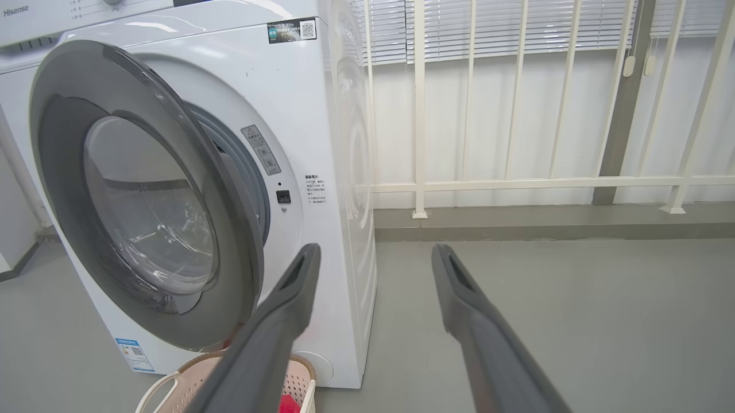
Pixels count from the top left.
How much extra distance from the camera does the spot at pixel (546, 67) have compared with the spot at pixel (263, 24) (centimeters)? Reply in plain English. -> 70.9 cm more distance.
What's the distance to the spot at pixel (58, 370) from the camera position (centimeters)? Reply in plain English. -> The spot at pixel (58, 370) sits about 70.3 cm away.
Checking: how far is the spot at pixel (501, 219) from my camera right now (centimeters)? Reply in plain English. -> Approximately 119.1 cm.
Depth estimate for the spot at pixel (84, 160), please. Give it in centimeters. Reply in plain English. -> About 45.7 cm from the camera.
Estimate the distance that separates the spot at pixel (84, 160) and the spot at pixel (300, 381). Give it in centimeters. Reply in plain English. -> I'd say 53.8 cm.
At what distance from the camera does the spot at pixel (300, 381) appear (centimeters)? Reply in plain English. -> Estimated at 51.5 cm.
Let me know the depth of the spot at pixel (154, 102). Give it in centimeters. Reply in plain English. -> Depth: 30.0 cm.
